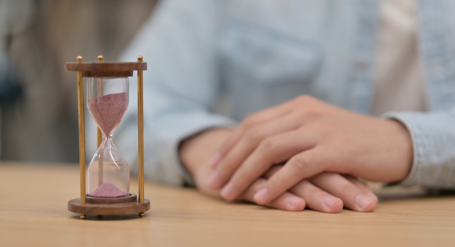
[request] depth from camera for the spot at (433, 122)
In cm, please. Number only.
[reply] 60.7
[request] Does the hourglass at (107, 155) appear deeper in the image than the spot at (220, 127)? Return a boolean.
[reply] false
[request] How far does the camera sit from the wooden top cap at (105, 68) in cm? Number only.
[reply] 48.6
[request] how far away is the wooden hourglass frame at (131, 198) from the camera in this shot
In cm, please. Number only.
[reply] 51.1
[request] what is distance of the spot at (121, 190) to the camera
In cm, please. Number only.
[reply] 51.9
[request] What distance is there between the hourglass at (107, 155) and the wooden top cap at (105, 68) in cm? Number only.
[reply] 6.8
